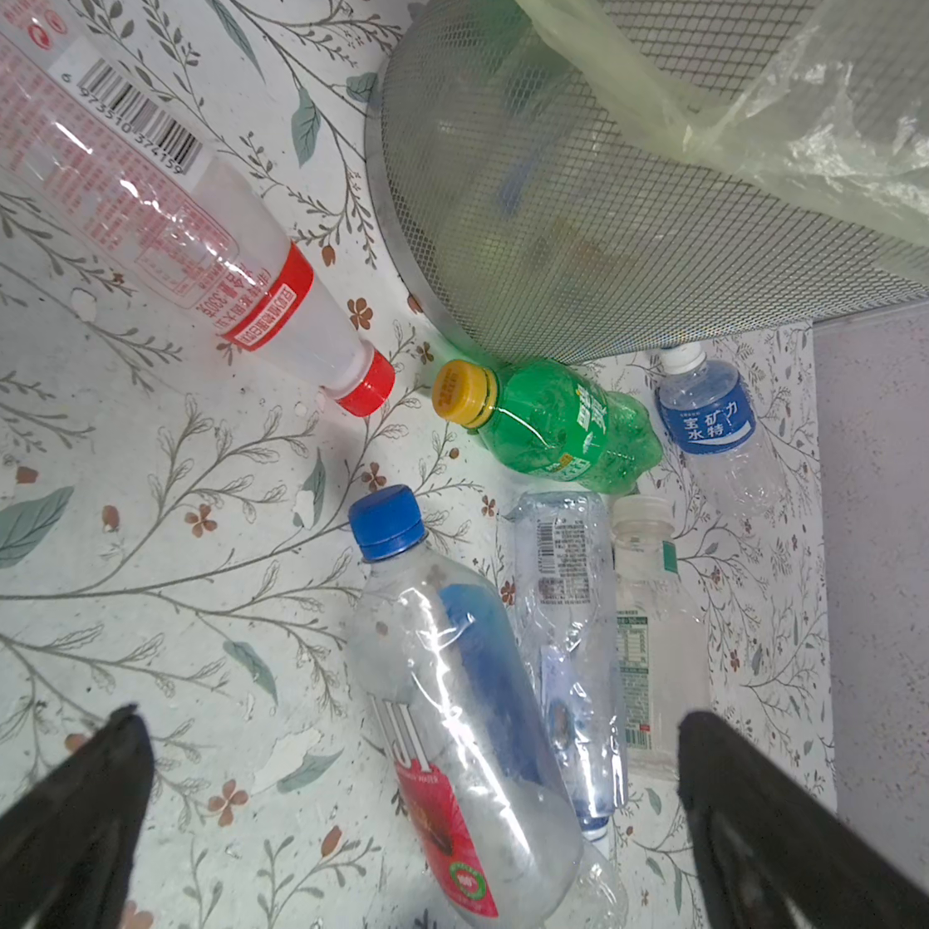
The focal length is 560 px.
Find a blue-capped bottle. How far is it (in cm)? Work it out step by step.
Location: (448, 691)
Edges: (383, 750), (533, 689)
Apparent size = √((533 − 383)² + (750 − 689)²) = 162 px
Real size ≈ 6.7 cm
Depth = focal length × real size ÷ apparent size = 560 × 6.7 ÷ 162 = 23.2 cm
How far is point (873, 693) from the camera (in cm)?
65.9
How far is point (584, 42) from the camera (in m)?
0.173
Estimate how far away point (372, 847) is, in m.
0.253
